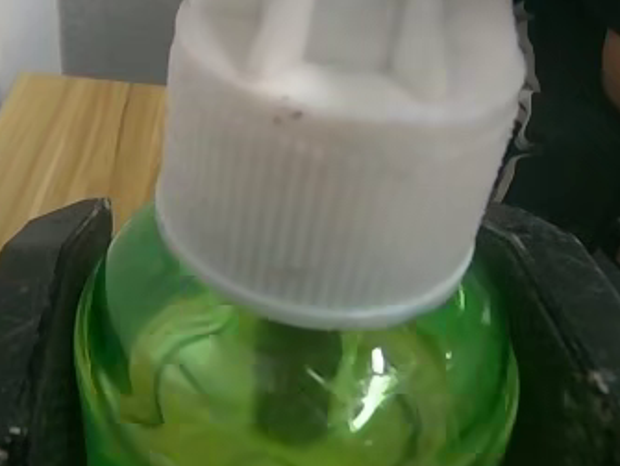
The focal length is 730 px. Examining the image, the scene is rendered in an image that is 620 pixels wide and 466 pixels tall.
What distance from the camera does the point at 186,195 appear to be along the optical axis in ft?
0.19

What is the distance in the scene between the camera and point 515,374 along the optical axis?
73mm

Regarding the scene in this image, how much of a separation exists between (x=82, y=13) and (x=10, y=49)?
17.0 cm

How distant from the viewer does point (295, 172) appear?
0.05 meters

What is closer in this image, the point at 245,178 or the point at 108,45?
the point at 245,178

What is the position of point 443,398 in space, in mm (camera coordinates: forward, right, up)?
(67, 11, -14)

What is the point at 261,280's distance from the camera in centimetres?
5.9

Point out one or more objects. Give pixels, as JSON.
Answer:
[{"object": "green liquid bottle", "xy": [295, 424]}]

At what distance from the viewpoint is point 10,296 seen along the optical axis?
0.07m

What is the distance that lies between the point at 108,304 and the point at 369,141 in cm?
3.0

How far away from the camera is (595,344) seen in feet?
0.22

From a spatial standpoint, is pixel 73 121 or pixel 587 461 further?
pixel 73 121

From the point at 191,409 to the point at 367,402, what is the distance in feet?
0.05

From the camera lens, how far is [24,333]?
6.3 centimetres

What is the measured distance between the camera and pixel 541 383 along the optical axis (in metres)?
0.07

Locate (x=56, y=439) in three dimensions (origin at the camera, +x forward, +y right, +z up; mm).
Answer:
(63, -22, -18)

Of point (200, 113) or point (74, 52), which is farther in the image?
point (74, 52)
